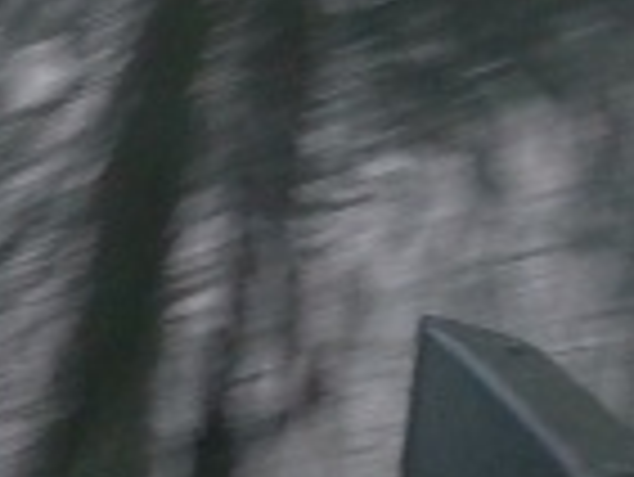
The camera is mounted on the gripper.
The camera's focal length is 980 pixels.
Depth estimate for the crumpled black plastic bin bag at (550, 141), please. Answer in a sentence.
Answer: The crumpled black plastic bin bag at (550, 141) sits about 20.9cm away.
Tell me which of point (339, 20) and point (613, 380) sits nearer to the lens. Tell me briefly.
Answer: Point (613, 380).
What's the camera's distance to point (263, 123)? Answer in a sentence.
Answer: I'd say 19.9cm.
What depth would a depth sensor at the camera report for point (137, 456)? Tell me briefly.
Answer: Approximately 15.4cm.
